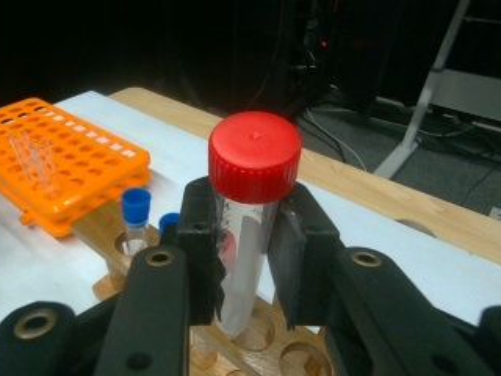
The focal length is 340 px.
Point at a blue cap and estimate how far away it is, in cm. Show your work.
Pixel: (136, 198)
Opposite edges: (136, 188), (136, 226)
Apparent size = 226 − 188 = 38 px
Actual size ≈ 2.1 cm
Distance = focal length × actual size ÷ apparent size = 340 × 2.1 ÷ 38 = 18.8 cm
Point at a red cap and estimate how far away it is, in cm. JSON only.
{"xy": [266, 168], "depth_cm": 6.9}
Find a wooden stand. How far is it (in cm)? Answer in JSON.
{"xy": [271, 350], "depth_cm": 15.8}
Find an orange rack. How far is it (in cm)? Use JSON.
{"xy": [91, 165], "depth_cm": 34.7}
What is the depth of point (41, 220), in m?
0.321
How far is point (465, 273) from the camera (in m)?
0.295
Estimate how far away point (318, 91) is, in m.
1.970
